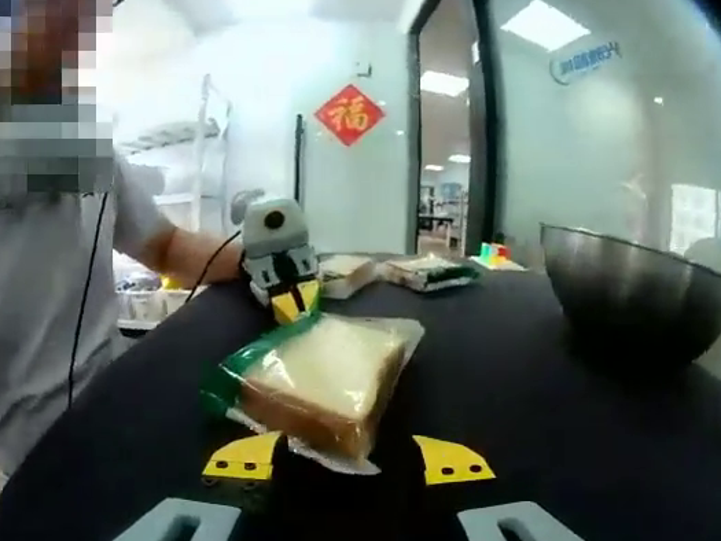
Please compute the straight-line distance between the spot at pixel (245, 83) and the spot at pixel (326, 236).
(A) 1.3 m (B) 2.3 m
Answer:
A
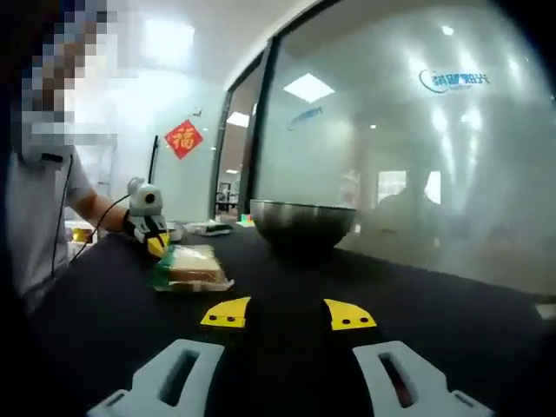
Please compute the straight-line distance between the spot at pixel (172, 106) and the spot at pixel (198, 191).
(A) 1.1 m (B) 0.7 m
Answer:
A
